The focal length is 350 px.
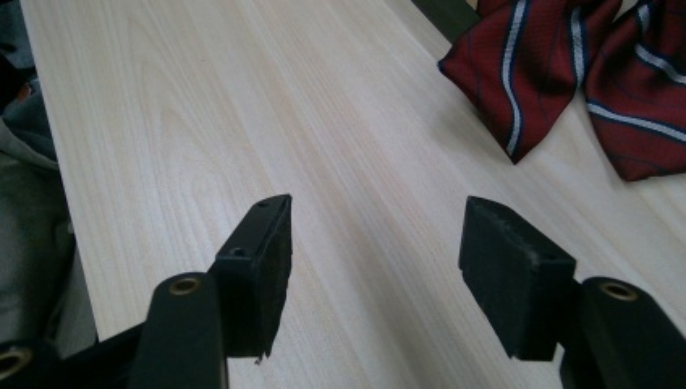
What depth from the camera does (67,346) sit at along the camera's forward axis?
0.794ft

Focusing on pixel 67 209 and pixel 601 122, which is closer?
pixel 601 122

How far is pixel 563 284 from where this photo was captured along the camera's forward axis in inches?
2.67

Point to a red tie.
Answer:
[567, 76]

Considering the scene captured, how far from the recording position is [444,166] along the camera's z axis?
17.3 cm

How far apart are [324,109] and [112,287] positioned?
142 mm

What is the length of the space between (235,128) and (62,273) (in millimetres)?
180

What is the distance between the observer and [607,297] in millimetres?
63

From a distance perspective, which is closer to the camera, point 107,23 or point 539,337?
point 539,337

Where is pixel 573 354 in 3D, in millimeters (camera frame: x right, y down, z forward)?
(43, 30, 66)

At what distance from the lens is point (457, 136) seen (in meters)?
0.18

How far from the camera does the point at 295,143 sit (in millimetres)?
188

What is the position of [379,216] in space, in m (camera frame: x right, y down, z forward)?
(0.018, 0.011, 0.170)

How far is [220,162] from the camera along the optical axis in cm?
19.0

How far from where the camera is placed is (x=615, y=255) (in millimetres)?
151

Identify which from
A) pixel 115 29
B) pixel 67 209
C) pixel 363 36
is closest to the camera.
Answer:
pixel 363 36

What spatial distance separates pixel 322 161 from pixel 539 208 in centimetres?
10.6

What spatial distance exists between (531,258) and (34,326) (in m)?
0.30
